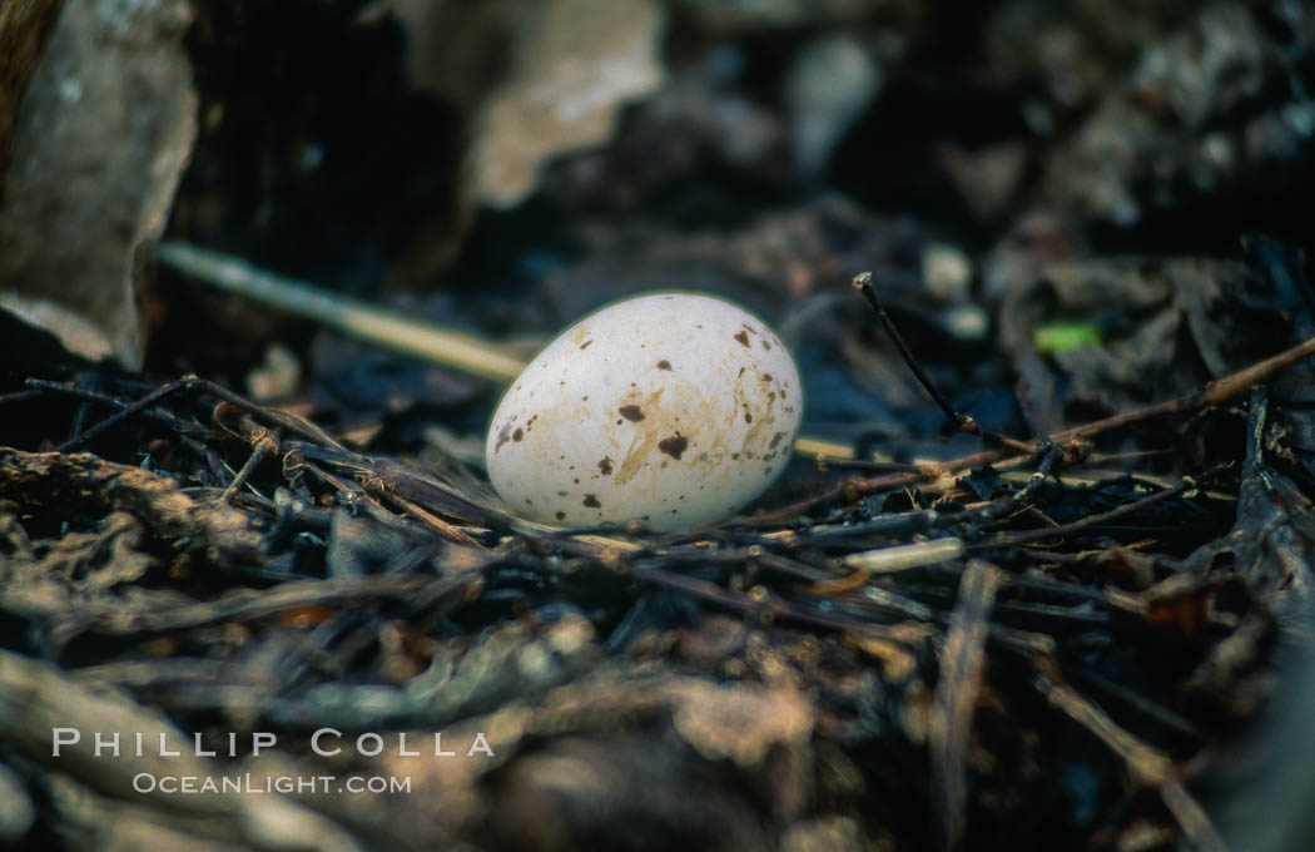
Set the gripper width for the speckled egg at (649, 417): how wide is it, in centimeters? 3 cm.
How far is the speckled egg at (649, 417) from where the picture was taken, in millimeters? 114 mm.
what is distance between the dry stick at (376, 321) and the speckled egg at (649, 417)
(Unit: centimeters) 7 cm.
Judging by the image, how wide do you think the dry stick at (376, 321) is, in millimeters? 6 mm.
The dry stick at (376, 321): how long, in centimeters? 13 cm.
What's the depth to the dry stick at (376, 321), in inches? 6 in.
